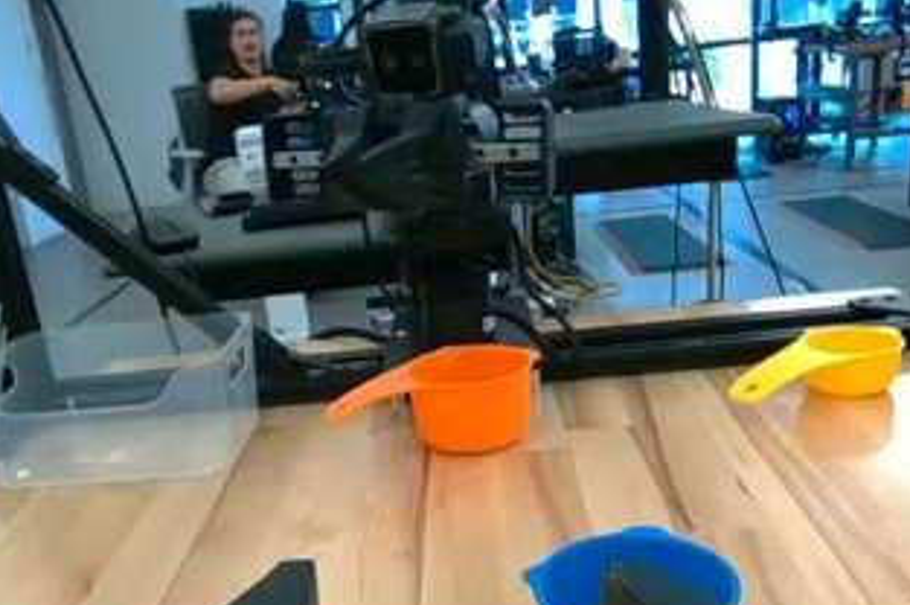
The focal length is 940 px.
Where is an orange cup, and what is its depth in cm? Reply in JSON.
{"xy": [463, 417], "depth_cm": 62.0}
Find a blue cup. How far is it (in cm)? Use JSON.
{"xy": [568, 577], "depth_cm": 40.0}
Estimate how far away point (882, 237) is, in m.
4.853
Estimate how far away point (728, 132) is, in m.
1.052
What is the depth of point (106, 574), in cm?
53.8
